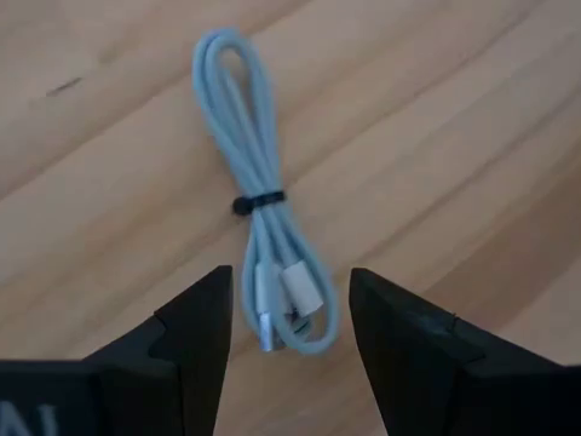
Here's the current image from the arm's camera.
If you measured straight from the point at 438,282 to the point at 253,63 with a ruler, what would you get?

Roughly 0.104 m in a straight line.

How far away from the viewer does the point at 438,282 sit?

Its depth is about 0.148 m.

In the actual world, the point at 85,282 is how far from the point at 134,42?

I'd say 0.091 m.

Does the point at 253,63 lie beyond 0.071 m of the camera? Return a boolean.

true

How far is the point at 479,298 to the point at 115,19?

They're about 0.173 m apart.

